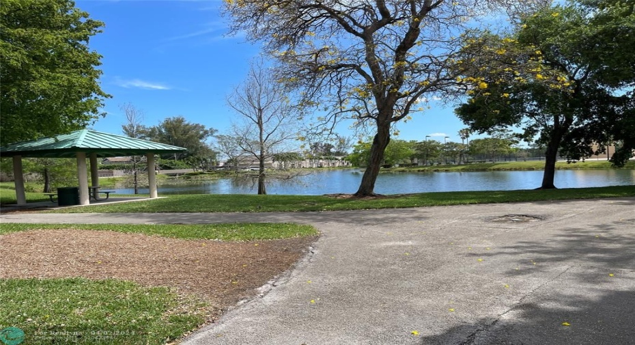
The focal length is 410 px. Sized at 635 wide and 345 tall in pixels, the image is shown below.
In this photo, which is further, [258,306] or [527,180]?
[527,180]

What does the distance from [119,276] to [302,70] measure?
418 inches

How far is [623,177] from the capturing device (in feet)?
115

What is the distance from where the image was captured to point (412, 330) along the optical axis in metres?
3.58

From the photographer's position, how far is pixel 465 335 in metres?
3.46

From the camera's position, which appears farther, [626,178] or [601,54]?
[626,178]

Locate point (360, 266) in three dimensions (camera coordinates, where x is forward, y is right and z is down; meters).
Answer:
(5.82, 0.60, 1.32)

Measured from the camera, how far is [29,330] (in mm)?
3547

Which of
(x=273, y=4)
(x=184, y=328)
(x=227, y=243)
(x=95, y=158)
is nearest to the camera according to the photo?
(x=184, y=328)

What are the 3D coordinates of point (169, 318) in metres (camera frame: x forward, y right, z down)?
(3.89, -1.40, 1.37)

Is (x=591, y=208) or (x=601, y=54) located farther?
(x=601, y=54)

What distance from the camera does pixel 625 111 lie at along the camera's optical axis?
1741 centimetres

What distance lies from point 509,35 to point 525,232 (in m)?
11.5

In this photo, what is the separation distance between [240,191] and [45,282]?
2563 centimetres

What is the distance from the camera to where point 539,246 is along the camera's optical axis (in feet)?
21.9

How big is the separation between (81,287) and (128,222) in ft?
21.7

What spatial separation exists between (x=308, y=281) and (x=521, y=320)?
2429mm

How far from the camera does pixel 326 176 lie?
41.6 m

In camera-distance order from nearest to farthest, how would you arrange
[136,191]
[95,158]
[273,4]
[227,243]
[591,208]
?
[227,243], [591,208], [273,4], [95,158], [136,191]

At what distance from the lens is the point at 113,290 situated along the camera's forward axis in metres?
4.60

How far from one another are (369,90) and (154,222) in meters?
7.89

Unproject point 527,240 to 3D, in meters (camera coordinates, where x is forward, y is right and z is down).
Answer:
(7.13, 3.64, 1.18)

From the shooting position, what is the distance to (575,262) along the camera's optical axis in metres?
5.59
